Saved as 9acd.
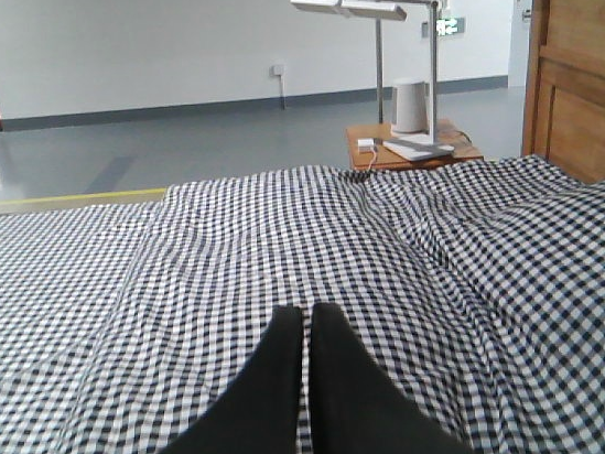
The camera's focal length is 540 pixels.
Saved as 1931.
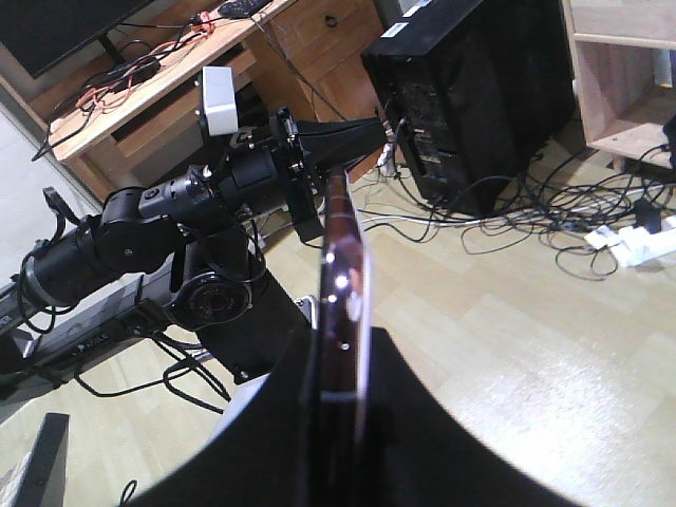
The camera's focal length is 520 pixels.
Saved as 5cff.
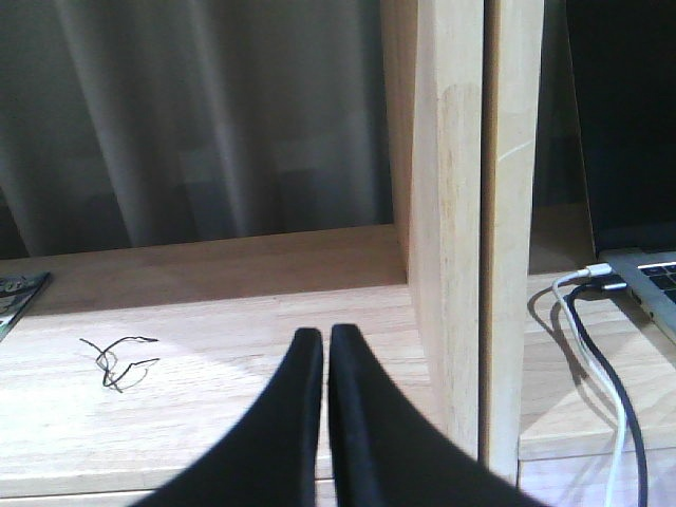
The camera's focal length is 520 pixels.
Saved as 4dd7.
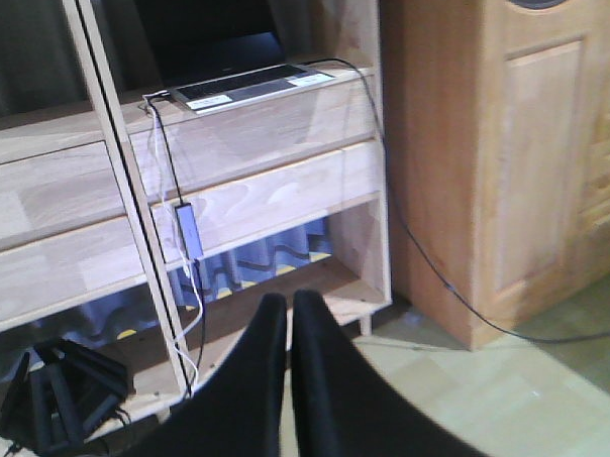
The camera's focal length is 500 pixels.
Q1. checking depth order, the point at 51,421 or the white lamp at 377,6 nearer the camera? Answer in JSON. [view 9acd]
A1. {"value": "point at 51,421"}

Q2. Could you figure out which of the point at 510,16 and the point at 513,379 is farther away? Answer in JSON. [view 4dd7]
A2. {"value": "point at 513,379"}

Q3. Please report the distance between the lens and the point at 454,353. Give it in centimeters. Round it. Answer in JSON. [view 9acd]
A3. {"value_cm": 77}

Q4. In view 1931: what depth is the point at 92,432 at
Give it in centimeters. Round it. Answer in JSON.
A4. {"value_cm": 166}

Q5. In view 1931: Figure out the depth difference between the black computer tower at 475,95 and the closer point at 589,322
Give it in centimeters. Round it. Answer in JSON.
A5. {"value_cm": 20}

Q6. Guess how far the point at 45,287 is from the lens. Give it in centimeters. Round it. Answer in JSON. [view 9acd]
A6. {"value_cm": 115}

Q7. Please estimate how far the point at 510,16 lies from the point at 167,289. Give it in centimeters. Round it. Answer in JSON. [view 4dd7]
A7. {"value_cm": 91}

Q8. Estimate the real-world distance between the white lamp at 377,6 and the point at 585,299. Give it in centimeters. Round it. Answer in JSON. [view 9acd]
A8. {"value_cm": 92}

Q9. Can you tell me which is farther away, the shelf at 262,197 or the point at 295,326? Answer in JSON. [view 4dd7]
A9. {"value": "shelf at 262,197"}

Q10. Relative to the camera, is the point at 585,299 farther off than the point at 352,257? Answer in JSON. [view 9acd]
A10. {"value": false}

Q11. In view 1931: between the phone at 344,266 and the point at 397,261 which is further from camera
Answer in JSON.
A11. {"value": "point at 397,261"}

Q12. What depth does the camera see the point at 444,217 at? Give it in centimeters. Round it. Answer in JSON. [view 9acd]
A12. {"value_cm": 111}

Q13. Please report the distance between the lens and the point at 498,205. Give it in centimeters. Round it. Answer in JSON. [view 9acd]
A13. {"value_cm": 123}

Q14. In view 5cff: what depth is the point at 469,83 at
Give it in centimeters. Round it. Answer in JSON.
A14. {"value_cm": 21}

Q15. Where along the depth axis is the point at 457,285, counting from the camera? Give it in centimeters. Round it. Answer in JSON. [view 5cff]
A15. {"value_cm": 25}

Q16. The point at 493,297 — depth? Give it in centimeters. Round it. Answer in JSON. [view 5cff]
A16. {"value_cm": 26}

